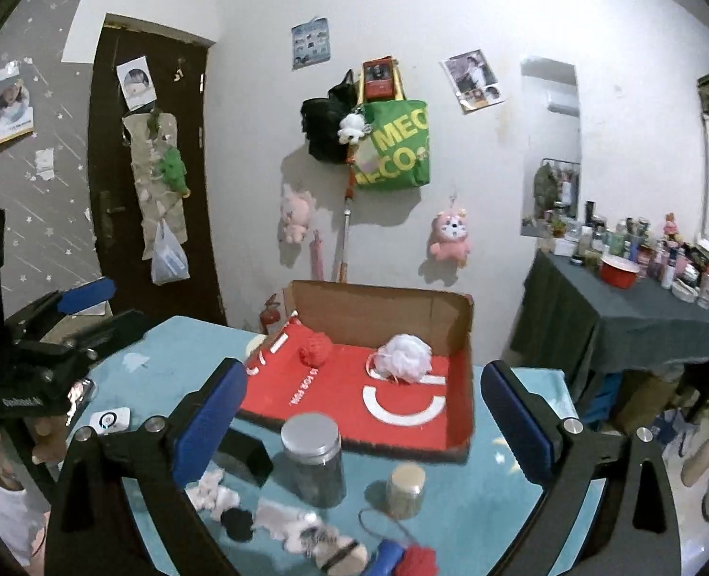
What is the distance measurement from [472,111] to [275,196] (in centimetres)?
106.4

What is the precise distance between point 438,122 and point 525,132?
1.296ft

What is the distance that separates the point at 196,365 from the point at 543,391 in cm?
67.3

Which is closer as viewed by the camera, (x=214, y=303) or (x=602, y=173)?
(x=602, y=173)

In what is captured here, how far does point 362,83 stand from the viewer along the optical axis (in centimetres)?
103.6

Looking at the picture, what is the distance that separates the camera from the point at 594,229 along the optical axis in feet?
2.793

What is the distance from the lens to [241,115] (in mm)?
1351

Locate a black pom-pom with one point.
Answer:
[238,523]

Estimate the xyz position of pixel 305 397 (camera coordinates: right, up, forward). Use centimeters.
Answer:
(-8.2, -18.1, 46.1)

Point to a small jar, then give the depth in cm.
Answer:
[405, 490], 23.4 cm

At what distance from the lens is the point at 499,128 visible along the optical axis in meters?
1.031

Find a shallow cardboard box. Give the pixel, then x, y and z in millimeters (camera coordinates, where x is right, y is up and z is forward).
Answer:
(460, 337), at (199, -94, 526)

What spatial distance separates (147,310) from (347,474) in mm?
1418

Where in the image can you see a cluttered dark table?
(627,318)

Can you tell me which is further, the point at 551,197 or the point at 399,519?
the point at 551,197

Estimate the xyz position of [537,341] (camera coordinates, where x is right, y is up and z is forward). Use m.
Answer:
(0.752, -0.228, 1.038)

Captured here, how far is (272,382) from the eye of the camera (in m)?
0.478

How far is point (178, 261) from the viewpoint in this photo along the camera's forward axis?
1.274m

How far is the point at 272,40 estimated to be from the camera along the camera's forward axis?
1127 mm

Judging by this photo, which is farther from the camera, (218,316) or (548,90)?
(218,316)

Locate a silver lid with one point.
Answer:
(314, 456)

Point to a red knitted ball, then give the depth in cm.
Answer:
(315, 349), 52.0 cm

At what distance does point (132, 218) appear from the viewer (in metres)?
1.103
